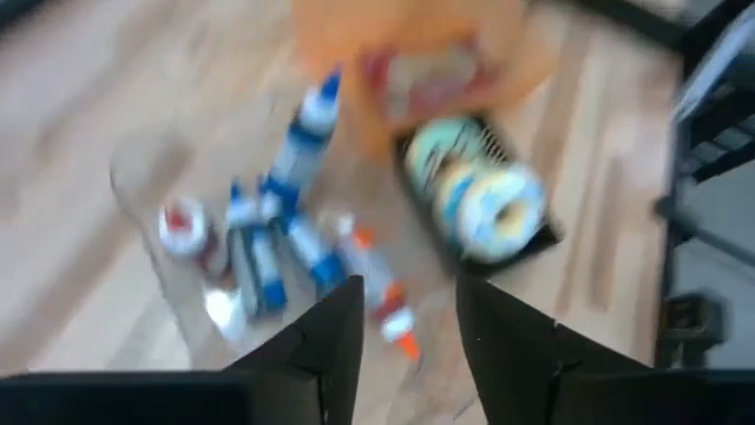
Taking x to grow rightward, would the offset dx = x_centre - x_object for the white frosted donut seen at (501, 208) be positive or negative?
Negative.

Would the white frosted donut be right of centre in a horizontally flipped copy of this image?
No.

